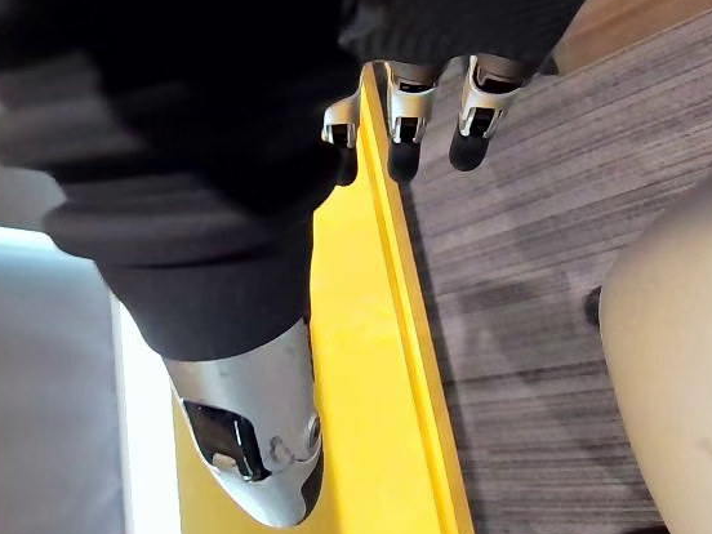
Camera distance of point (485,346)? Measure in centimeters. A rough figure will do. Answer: 62
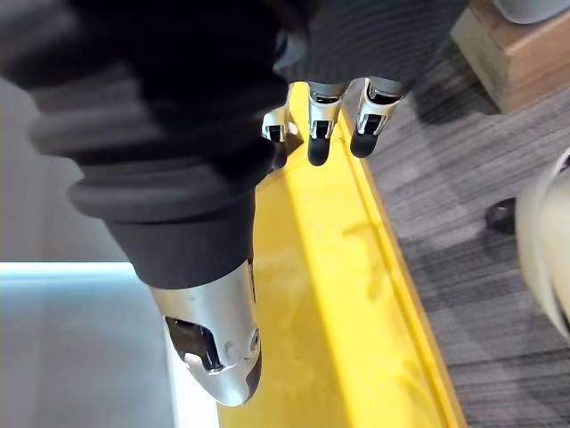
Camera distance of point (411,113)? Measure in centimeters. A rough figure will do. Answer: 63
